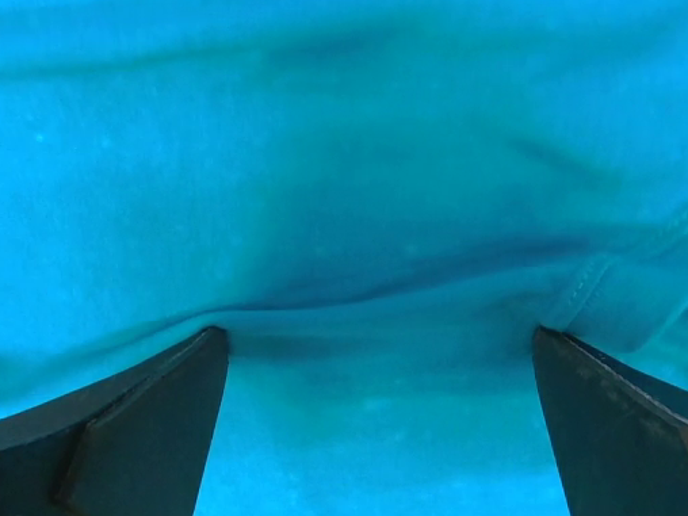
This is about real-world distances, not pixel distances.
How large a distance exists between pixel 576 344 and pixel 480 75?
6.6 centimetres

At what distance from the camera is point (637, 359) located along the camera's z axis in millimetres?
141

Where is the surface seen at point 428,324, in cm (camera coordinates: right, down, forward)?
(2.3, 1.8, 14.4)

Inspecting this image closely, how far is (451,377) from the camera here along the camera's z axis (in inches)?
5.92

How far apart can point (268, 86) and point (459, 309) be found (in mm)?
73

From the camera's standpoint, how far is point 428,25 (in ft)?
0.38

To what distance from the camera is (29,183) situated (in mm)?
138

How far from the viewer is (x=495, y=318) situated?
0.14m

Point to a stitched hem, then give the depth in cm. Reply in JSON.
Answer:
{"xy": [616, 267], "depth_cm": 13.3}

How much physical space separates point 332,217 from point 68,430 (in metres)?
0.08

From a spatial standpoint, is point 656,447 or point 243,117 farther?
point 243,117

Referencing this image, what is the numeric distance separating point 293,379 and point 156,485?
55 mm

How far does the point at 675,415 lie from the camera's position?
7.9 cm

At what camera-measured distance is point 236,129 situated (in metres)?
0.13

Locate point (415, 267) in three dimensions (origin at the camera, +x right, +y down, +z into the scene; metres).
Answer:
(0.019, 0.003, 0.138)

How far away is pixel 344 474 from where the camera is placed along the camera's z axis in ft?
0.55

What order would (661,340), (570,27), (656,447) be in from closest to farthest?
1. (656,447)
2. (570,27)
3. (661,340)

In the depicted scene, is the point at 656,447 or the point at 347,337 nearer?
the point at 656,447
